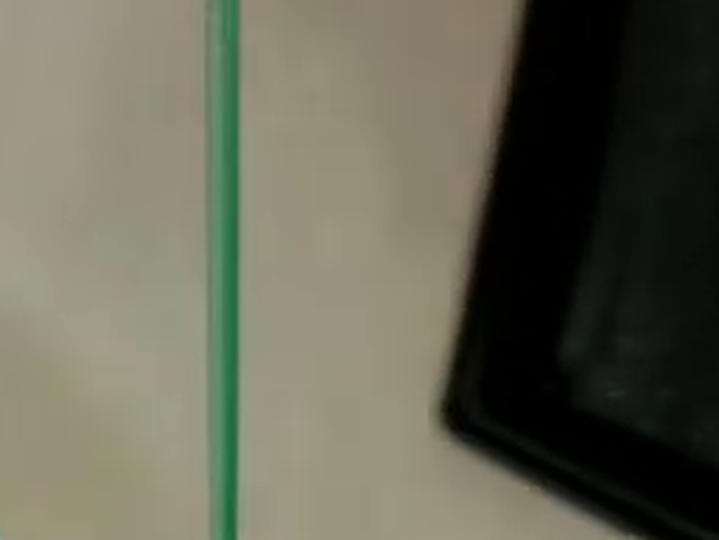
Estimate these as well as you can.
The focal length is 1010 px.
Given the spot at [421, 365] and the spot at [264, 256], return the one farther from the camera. The spot at [264, 256] is further.
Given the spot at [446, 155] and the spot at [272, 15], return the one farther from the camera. The spot at [272, 15] is further.
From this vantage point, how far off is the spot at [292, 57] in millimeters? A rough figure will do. Somewhere near 338 millimeters.
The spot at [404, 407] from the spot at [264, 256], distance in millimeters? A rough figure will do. My estimate is 80 millimeters.
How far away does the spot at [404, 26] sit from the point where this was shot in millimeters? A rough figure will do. About 302 millimeters.
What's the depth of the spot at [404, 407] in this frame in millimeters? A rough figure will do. 304 millimeters.
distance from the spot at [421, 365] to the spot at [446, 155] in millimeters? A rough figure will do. ~62 millimeters
